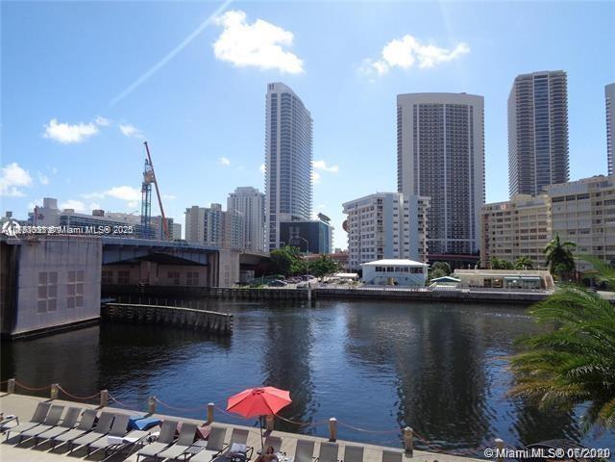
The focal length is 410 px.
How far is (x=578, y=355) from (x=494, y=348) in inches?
1217

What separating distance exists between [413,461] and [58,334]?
137ft

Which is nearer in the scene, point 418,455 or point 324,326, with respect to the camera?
point 418,455

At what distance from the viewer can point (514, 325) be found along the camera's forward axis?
165ft

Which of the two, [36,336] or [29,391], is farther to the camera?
[36,336]

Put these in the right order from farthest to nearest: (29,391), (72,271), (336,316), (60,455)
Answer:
(336,316)
(72,271)
(29,391)
(60,455)

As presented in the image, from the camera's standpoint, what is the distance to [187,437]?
13891mm

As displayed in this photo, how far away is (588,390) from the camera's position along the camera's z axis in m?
9.90

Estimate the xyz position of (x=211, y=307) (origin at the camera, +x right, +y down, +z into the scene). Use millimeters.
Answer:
(-15987, 12773, 68875)

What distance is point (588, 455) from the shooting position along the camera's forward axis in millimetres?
11742

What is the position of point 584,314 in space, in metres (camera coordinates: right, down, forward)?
(7.59, 2.27, 11.27)

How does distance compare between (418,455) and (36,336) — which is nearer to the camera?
(418,455)

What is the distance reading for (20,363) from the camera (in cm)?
3138

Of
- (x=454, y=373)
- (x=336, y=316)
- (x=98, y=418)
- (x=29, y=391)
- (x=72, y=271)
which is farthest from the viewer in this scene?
(x=336, y=316)

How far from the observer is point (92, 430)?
14.8 meters

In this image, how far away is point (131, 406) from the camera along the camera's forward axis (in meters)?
22.1

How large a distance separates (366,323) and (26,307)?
3734 centimetres

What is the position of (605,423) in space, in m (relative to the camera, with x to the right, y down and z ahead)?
(6.51, 4.18, 8.99)

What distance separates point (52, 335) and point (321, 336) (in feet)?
91.0

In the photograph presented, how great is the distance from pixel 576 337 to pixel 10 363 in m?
36.8

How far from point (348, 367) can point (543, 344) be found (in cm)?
2161

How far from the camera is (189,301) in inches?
3098

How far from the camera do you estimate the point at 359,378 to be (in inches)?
1124
